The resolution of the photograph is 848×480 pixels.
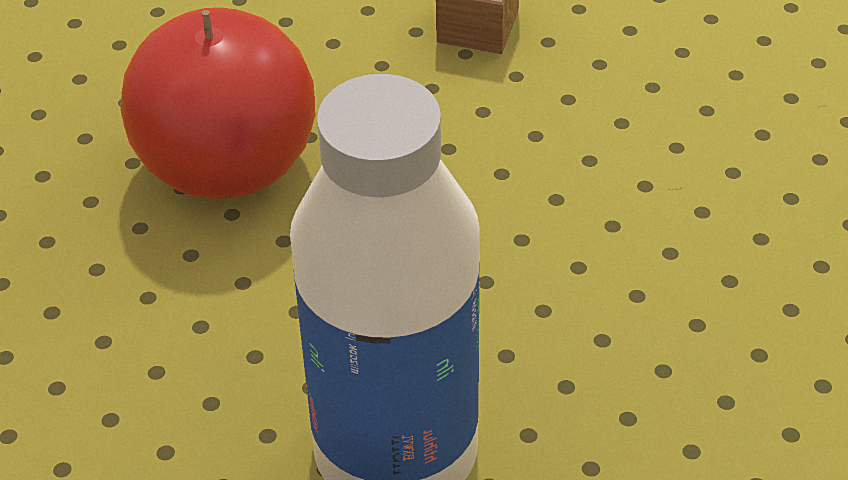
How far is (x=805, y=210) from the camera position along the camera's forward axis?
1.972ft

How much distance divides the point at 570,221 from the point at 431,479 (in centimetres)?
12.1

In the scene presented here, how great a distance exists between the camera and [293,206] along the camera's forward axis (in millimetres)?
607

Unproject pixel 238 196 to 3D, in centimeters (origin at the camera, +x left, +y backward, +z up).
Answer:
(6.1, -59.4, 1.4)

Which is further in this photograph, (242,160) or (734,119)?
(734,119)

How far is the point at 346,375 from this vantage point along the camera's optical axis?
0.480 meters

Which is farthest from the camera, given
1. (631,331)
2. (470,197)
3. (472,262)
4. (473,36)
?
(473,36)

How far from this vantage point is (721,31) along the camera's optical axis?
66.1 cm

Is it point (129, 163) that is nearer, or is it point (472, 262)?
point (472, 262)

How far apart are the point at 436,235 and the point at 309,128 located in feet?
0.496

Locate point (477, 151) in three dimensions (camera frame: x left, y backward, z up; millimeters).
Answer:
(-18, -622, 31)

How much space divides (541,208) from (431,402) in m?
0.132

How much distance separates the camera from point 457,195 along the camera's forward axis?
0.460 meters

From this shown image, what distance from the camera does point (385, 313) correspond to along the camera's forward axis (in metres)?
0.457

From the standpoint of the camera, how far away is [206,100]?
56.6cm

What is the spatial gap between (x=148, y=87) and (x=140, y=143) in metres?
0.019

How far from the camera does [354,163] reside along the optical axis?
1.417ft
